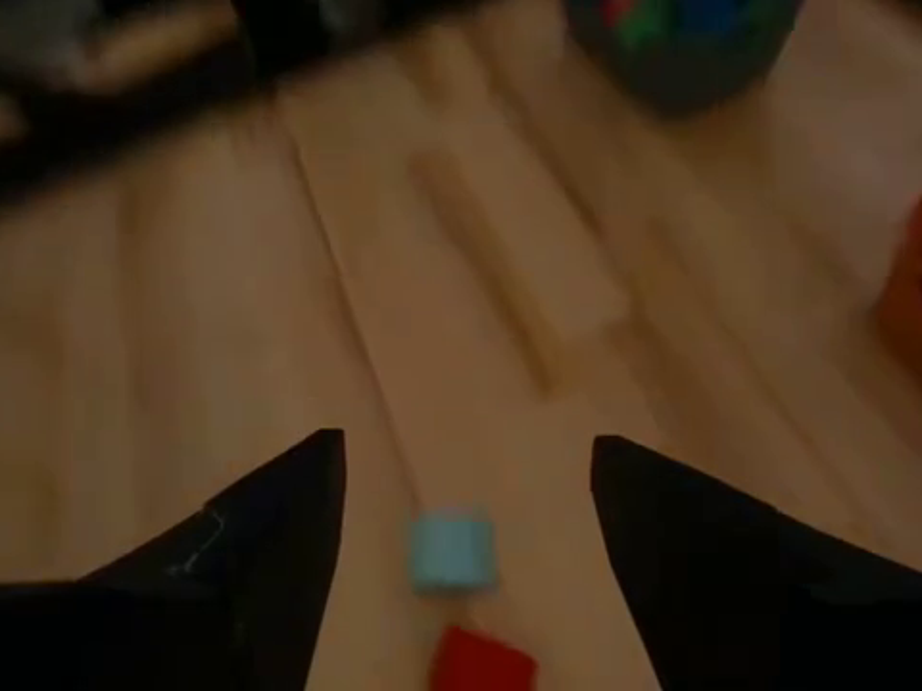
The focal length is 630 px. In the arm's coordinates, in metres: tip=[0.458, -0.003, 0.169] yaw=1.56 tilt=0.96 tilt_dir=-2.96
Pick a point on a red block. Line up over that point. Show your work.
Red block: at (477, 655)
Going straight down, the gripper lands at: (560, 625)
Error right in the picture ≈ -0.030 m
Error up in the picture ≈ -0.012 m
Picture right, in the arm's axes = (cos(yaw), sin(yaw)) = (cos(1.56), sin(1.56)) = (0.011, 1.000)
Picture up, in the arm's axes = (-sin(yaw), cos(yaw)) = (-1.000, 0.011)
Move = error right × picture right + error up × picture up = -0.030 × (0.011, 1.000) + (-0.012) × (-1.000, 0.011) = (0.012, -0.030) m
Goal = tip + move = (0.458, -0.003) + (0.012, -0.030) = (0.470, -0.033) m
Distance to move = √(0.012² + (-0.030)²) = 0.032 m
Lined up already (within 0.02 m)? 0.032 ≥ 0.02, so no
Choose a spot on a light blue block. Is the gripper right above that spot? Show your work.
Light blue block: at (452, 536)
Going straight down, the gripper lands at: (560, 625)
Error right in the picture ≈ -0.038 m
Error up in the picture ≈ 0.033 m
Picture right, in the arm's axes = (cos(yaw), sin(yaw)) = (cos(1.56), sin(1.56)) = (0.011, 1.000)
Picture up, in the arm's axes = (-sin(yaw), cos(yaw)) = (-1.000, 0.011)
Move = error right × picture right + error up × picture up = -0.038 × (0.011, 1.000) + 0.033 × (-1.000, 0.011) = (-0.033, -0.038) m
Goal = tip + move = (0.458, -0.003) + (-0.033, -0.038) = (0.425, -0.041) m
Distance to move = √((-0.033)² + (-0.038)²) = 0.050 m
Lined up (within 0.02 m)? 0.050 ≥ 0.02, so no
